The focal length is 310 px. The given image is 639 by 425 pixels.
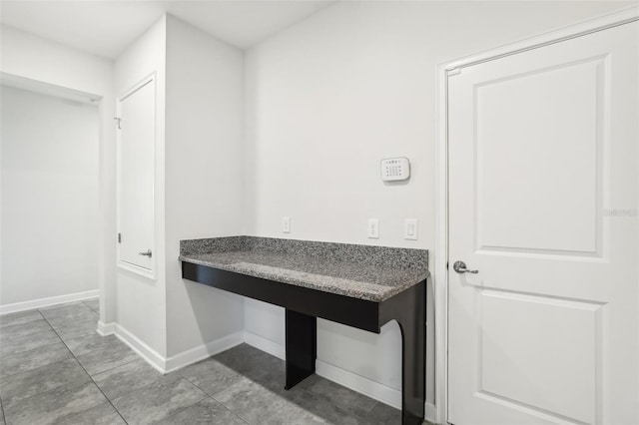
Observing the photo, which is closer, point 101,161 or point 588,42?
point 588,42

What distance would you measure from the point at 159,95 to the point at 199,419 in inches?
89.0

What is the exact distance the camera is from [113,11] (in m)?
2.27

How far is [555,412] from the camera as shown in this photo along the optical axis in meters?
1.42

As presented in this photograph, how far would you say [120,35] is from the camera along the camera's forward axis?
2.60 meters

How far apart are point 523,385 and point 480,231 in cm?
77

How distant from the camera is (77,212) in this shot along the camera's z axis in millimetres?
4102

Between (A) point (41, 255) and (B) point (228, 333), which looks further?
(A) point (41, 255)

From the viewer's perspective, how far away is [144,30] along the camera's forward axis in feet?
8.32

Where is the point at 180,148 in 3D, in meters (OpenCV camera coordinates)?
(-1.10, -0.51, 2.40)

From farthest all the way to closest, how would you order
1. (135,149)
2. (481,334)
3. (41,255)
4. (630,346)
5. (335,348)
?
(41,255) → (135,149) → (335,348) → (481,334) → (630,346)

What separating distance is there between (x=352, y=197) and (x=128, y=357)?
2.27 m

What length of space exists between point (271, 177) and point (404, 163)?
1.23 m

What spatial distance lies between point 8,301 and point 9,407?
98.3 inches

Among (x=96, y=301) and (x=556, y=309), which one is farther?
(x=96, y=301)

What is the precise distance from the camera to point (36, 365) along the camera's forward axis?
2.37 m

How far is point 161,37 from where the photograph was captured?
2.34 m

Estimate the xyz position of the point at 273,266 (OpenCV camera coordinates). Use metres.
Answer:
(-0.30, 0.35, 1.97)

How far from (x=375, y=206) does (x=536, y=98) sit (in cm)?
98

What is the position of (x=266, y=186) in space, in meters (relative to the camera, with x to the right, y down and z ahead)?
(-0.47, -0.23, 2.66)

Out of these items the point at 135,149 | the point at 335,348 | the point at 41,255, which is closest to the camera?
the point at 335,348

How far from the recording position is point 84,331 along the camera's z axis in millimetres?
3055

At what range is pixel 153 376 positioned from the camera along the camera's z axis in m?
2.23
